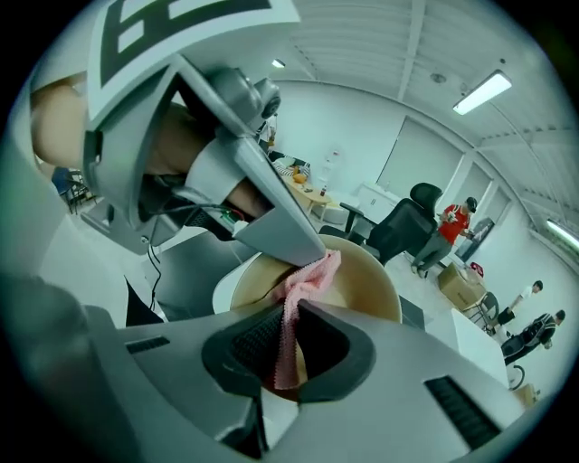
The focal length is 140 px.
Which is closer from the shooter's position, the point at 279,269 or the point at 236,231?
the point at 236,231

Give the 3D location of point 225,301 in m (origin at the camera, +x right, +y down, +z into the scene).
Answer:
(-0.157, 0.163, 0.282)

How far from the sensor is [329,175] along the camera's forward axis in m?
3.176

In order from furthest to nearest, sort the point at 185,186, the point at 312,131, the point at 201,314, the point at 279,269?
the point at 312,131
the point at 201,314
the point at 279,269
the point at 185,186

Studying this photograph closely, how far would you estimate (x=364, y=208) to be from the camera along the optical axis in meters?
2.762

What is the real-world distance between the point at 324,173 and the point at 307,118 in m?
1.492

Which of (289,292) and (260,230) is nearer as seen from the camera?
(260,230)

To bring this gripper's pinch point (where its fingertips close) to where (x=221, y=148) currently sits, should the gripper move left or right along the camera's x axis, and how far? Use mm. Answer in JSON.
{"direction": "left", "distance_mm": 24}

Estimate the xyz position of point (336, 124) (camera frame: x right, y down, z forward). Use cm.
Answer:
(102.2, -250.1, 258.6)

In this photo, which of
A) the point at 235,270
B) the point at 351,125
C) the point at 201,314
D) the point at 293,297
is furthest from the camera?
the point at 351,125

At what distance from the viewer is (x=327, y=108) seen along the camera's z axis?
98.13 inches

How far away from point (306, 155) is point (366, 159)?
148.7 cm

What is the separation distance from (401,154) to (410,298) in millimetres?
2882

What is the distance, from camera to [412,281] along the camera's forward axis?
68.74 inches

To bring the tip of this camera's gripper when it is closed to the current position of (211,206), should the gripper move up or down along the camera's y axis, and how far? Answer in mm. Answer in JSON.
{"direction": "up", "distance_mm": 65}

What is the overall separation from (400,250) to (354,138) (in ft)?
9.715

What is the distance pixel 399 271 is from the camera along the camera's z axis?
1872 mm

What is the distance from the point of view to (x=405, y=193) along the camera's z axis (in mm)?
2576

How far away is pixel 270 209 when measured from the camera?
6.0 cm

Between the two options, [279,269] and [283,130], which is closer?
[279,269]

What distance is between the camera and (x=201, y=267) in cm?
33.7

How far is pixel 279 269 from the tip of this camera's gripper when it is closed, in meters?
0.024

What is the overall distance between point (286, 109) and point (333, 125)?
1.375m

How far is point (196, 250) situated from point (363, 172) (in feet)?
11.269

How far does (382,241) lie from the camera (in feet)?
3.215

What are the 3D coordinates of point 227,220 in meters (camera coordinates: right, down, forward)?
(-0.032, -0.006, 0.064)

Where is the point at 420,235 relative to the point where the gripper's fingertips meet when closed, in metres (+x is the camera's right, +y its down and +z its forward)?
(0.797, -0.034, 0.557)
